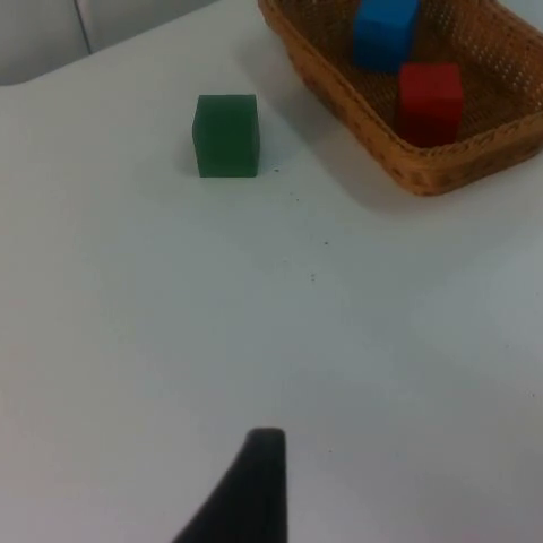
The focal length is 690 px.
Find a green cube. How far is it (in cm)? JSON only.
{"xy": [227, 135], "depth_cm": 56.0}
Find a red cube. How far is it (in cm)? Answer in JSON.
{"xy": [431, 101], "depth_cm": 55.7}
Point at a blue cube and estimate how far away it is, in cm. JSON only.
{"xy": [384, 32], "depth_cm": 63.4}
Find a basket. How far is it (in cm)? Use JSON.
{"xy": [480, 146], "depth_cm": 51.5}
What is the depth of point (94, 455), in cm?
43.1
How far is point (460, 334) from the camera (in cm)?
48.3
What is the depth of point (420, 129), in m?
0.577
